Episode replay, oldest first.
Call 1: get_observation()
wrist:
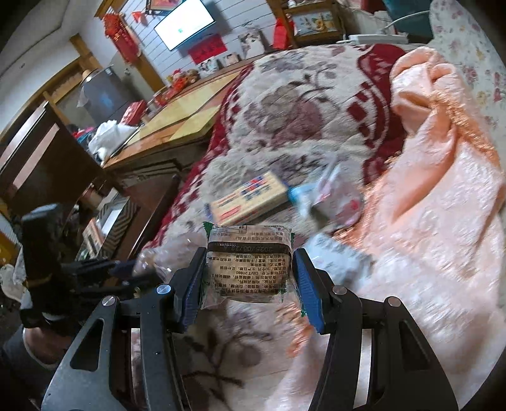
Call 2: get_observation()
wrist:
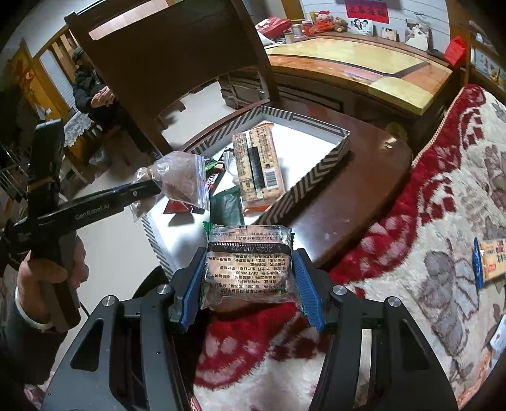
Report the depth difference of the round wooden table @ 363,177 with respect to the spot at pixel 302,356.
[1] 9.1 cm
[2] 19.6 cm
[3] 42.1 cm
[1]

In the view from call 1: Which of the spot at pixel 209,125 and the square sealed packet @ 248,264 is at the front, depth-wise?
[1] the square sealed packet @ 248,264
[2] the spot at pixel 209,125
[1]

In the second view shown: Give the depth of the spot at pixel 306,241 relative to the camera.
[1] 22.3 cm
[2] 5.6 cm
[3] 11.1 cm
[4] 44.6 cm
[1]

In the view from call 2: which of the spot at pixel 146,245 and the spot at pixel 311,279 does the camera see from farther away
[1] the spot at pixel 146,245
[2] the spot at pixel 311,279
[1]

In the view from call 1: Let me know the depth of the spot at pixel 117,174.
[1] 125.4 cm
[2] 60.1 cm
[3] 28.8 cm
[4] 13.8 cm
[1]

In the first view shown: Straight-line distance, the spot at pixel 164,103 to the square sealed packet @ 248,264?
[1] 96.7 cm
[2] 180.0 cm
[2]

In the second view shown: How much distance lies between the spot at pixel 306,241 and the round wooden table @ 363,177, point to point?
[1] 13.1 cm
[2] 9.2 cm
[1]

